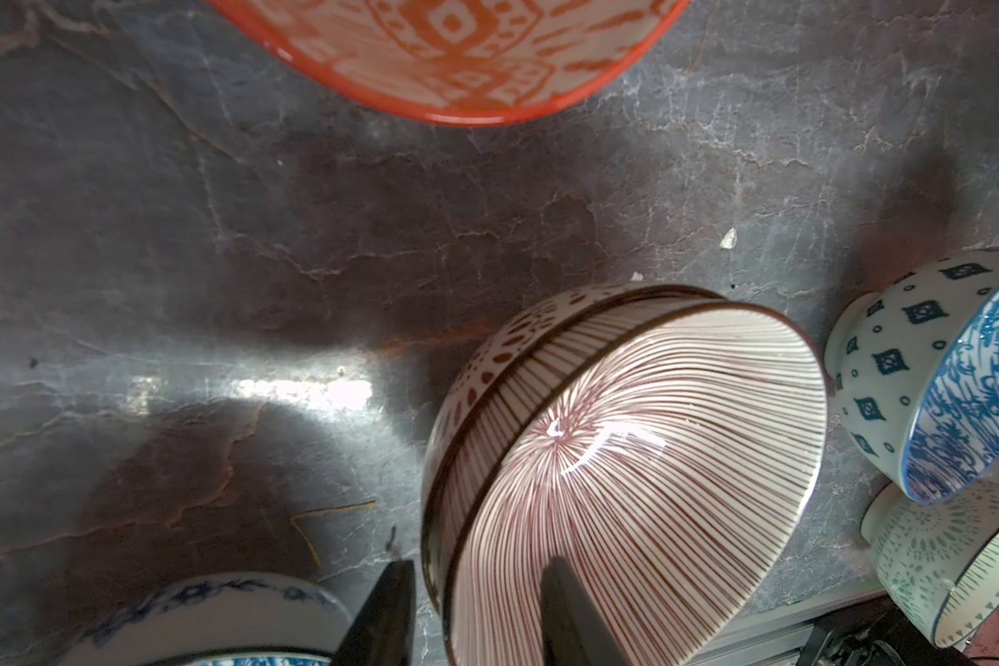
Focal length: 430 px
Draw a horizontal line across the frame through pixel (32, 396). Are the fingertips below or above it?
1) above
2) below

2)

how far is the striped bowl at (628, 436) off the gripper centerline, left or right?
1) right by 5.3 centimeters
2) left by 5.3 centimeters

1)

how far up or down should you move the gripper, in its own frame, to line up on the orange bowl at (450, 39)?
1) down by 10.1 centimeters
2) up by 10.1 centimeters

2)

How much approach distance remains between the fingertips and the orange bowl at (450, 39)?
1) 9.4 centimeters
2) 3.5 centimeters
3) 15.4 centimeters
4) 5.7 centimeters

4)

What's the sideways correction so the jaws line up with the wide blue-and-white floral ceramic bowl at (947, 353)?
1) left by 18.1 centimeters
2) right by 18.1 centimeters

2)

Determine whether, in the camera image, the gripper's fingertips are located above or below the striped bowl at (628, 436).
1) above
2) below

2)

